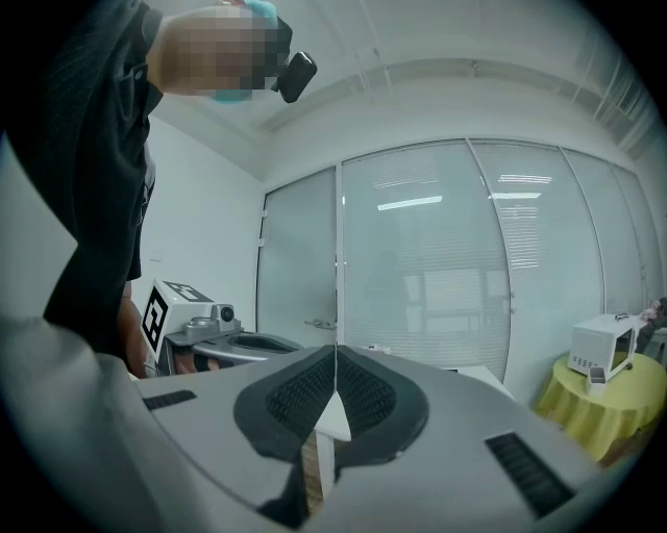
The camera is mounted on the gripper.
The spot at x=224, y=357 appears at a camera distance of 4.4 inches.
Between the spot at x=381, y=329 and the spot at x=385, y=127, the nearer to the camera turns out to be the spot at x=381, y=329.
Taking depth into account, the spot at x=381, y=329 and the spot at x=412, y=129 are 63.0 inches apart.
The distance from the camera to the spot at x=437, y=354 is 30.7 inches.
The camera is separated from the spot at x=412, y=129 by 39.6 inches.
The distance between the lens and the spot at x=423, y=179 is 37.6 inches.
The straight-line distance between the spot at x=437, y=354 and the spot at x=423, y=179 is 45.9 inches.
